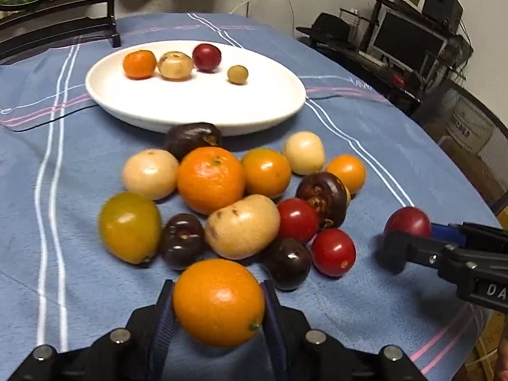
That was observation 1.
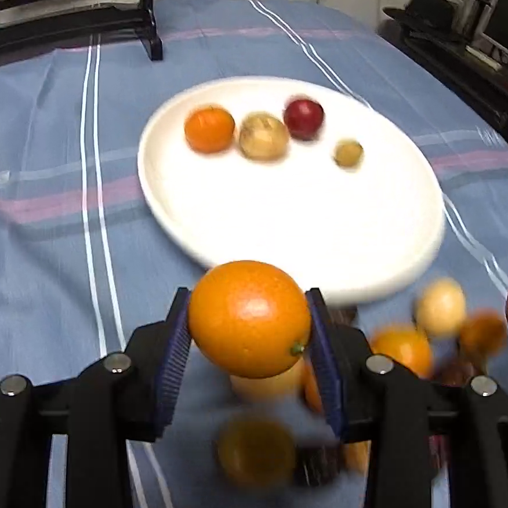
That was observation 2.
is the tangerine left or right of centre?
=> right
